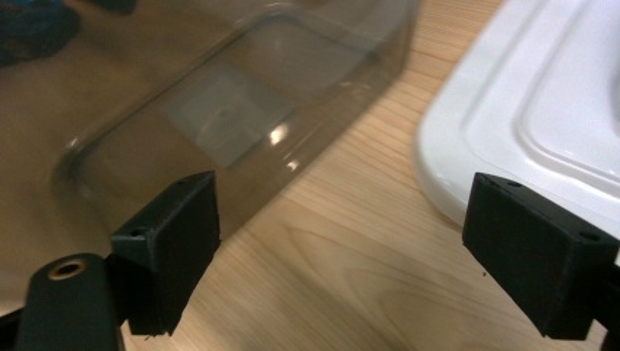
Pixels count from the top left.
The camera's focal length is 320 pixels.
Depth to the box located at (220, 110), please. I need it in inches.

7.3 inches

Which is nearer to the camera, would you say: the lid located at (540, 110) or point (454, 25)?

The lid located at (540, 110)

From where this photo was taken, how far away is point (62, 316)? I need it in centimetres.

4.7 centimetres

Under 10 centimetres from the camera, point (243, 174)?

No

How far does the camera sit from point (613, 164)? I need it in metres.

0.116 metres

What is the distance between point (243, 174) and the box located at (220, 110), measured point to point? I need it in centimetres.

5.0 centimetres

